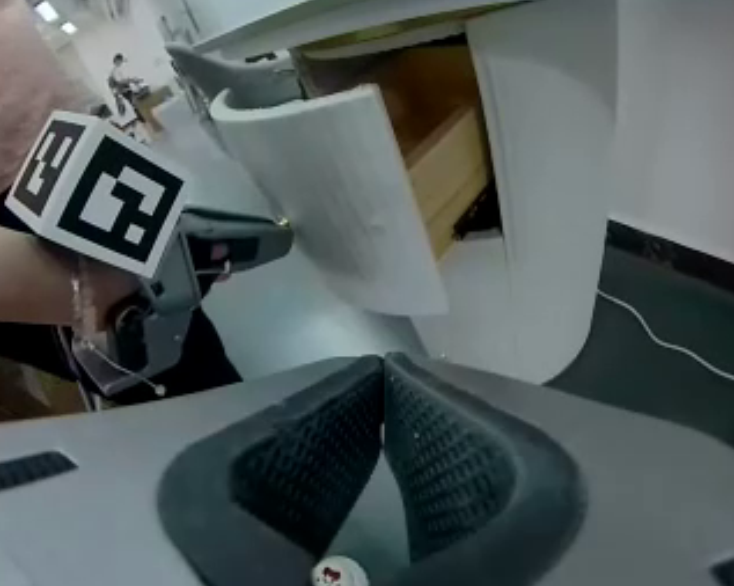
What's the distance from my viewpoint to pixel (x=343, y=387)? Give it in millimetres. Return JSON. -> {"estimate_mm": 96}
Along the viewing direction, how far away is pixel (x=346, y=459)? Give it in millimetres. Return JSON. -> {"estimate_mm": 100}
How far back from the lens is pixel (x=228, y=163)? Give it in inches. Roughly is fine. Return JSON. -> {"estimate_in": 88}
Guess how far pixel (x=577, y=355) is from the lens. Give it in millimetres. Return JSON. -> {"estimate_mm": 728}
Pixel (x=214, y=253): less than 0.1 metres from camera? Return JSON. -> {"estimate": false}
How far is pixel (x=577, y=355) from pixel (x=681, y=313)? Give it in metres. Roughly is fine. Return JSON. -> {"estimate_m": 0.27}
